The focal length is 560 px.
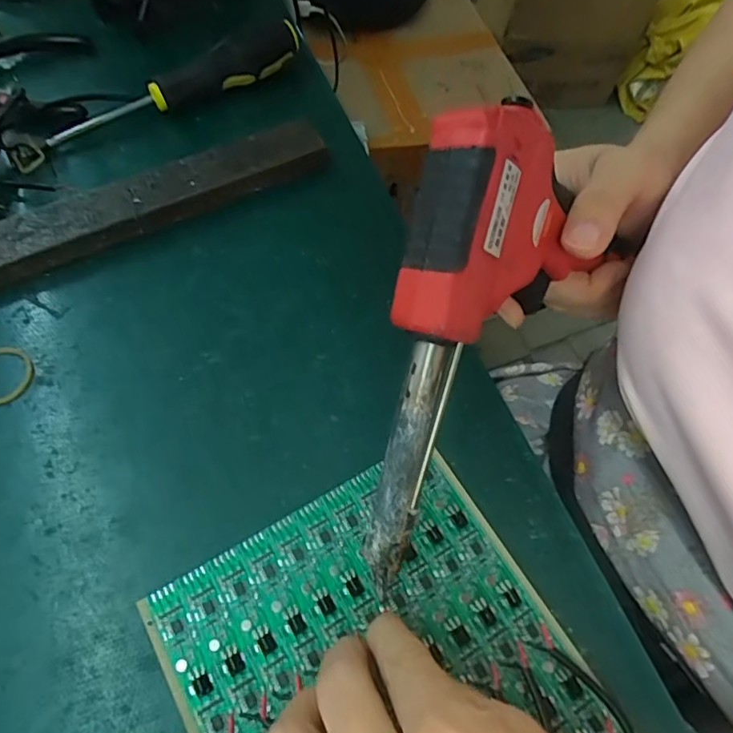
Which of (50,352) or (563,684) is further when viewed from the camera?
(50,352)

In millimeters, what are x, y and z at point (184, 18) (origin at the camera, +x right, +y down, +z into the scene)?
(-143, -273, 438)

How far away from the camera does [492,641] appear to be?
22.8 centimetres

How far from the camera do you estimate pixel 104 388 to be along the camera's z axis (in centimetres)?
27.2

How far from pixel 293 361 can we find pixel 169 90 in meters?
0.202

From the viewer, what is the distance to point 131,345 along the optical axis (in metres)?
0.284

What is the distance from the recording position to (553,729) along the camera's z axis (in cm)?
21.5

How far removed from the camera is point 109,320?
29.0 cm

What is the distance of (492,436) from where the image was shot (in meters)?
0.270

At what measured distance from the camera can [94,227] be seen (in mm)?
298

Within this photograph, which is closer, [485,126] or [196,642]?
[485,126]

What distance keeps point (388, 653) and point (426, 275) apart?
127 mm

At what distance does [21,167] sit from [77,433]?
0.605 feet

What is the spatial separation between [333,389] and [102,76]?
1.002 ft

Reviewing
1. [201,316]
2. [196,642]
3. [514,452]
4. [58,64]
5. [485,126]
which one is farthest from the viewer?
[58,64]

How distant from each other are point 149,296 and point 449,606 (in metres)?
0.213

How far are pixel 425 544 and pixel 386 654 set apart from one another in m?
0.066

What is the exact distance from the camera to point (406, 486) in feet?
0.676

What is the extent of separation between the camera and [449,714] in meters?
0.146

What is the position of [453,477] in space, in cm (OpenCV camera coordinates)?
(4.0, 5.1, 26.0)

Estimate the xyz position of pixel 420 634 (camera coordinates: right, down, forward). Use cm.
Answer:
(2.2, 10.8, 22.9)

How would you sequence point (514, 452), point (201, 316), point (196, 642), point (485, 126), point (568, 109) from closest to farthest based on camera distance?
point (485, 126) < point (196, 642) < point (514, 452) < point (201, 316) < point (568, 109)

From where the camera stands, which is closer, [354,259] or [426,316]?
[426,316]
